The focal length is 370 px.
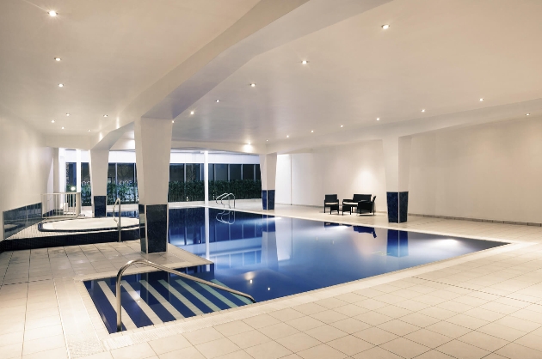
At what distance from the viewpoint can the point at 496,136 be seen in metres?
11.7

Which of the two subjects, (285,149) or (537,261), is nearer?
(537,261)

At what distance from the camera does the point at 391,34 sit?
468cm

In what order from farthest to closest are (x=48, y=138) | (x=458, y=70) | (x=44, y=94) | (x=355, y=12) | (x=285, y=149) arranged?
(x=285, y=149), (x=48, y=138), (x=44, y=94), (x=458, y=70), (x=355, y=12)

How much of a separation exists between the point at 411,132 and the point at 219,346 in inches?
403

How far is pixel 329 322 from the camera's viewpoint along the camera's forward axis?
12.6 ft

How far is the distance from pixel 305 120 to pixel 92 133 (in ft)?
25.7

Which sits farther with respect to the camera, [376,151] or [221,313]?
[376,151]

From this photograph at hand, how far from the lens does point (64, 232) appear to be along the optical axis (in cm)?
897

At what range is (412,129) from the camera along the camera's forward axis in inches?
460

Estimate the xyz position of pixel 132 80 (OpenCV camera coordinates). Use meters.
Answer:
(-2.38, -1.70, 6.34)

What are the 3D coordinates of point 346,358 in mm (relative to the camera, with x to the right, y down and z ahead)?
(617, 1470, 3031)

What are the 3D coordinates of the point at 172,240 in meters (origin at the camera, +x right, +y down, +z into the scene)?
(-2.74, 1.71, 10.30)

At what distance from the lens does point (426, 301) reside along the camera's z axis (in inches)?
180

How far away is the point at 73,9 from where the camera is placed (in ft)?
12.3

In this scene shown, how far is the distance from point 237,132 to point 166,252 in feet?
22.4

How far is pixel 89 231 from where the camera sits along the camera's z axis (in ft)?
29.8

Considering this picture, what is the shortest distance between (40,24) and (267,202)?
1498 centimetres

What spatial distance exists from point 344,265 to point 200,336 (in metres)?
4.04

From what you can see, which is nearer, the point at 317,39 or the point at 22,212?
the point at 317,39

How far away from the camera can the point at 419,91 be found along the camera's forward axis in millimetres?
7816

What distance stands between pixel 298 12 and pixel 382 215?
12969 millimetres

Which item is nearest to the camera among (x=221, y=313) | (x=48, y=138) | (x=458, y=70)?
(x=221, y=313)
